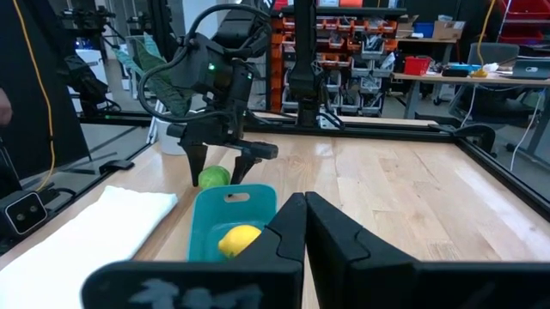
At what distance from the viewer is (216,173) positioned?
1.524 ft

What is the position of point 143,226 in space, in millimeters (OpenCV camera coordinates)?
(-181, 96, 379)

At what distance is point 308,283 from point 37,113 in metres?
2.614

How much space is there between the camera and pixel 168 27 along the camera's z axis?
2.095 feet

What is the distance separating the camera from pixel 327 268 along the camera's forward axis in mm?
72

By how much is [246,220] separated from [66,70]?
2.097ft

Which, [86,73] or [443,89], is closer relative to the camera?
[86,73]

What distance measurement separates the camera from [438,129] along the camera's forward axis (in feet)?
2.399

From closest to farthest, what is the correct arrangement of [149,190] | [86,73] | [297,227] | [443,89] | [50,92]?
[297,227], [149,190], [86,73], [50,92], [443,89]

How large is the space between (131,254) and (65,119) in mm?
2507

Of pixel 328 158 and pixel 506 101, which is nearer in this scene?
pixel 328 158

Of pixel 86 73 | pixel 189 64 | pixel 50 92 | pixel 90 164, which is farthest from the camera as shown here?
pixel 90 164

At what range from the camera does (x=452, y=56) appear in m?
3.690

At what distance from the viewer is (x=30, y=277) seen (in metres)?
0.302

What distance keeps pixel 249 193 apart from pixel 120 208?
7.69 inches

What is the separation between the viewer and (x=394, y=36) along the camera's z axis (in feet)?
6.860

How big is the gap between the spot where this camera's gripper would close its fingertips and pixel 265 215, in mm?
284

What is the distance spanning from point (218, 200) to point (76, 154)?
101.77 inches

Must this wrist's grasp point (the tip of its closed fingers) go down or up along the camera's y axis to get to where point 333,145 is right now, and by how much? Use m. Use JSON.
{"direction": "up", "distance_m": 0.044}

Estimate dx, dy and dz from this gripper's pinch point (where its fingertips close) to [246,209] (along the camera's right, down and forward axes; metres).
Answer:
(-0.053, 0.055, 0.277)

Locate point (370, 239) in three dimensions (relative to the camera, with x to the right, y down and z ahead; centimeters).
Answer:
(2.2, 2.0, 6.6)

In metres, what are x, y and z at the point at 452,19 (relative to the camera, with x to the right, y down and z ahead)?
(2.239, -1.747, 3.520)

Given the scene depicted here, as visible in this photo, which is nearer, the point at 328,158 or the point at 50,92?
the point at 328,158

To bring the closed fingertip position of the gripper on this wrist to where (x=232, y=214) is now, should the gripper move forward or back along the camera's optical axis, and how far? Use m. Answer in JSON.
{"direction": "forward", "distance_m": 0.278}

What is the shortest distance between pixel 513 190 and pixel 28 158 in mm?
2811

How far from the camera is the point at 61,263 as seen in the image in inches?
12.61

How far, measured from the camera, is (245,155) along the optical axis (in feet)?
1.461
